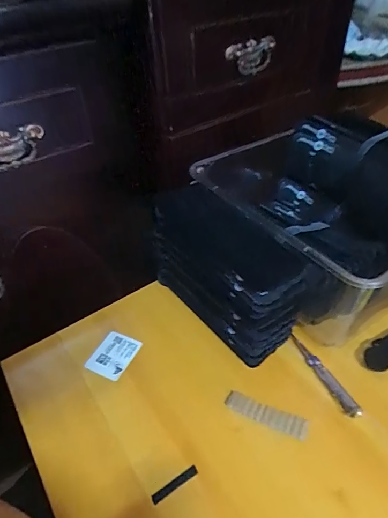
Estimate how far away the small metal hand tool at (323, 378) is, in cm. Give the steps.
Edge pixels: (291, 332), (358, 416)
Physical size parallel to the image plane ≈ 12.1 cm
Size in the image = √((358 − 291)² + (416 − 332)²) = 107 px
Focal length ≈ 360 px
Depth = focal length × physical size / size in the image = 360 × 12.1 / 107 = 40.7 cm
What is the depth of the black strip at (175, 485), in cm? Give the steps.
Edge pixels: (151, 501), (196, 468)
Physical size parallel to the image plane ≈ 5.2 cm
Size in the image = √((196 − 151)² + (501 − 468)²) = 56 px
Depth = focal length × physical size / size in the image = 360 × 5.2 / 56 = 33.4 cm
